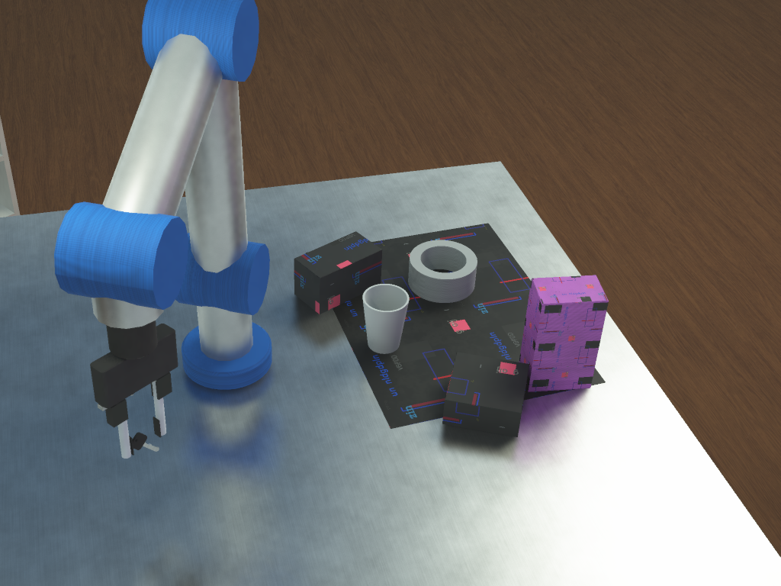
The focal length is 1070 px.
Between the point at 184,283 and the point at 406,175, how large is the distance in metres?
0.701

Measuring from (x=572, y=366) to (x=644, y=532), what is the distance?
27.9 cm

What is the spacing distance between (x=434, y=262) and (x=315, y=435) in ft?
1.446

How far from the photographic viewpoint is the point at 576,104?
3.873 metres

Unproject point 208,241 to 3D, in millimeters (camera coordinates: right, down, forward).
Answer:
(-243, -69, 1432)

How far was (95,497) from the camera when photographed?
139.1 centimetres

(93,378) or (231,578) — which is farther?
(231,578)

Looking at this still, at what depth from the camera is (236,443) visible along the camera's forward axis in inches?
58.21

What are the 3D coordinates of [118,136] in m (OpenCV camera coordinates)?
(-0.902, -0.520, 3.556)

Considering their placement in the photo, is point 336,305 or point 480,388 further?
point 336,305

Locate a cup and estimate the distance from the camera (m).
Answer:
(384,316), 1.585 m

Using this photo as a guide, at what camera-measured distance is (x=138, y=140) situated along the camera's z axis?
1181 millimetres

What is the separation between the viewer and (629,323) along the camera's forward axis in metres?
2.870

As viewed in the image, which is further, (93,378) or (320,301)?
(320,301)

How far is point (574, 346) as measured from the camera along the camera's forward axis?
5.061 feet

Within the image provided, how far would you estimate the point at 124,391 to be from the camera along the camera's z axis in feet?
4.037

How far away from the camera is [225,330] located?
152.8cm

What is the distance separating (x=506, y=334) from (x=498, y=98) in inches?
92.12
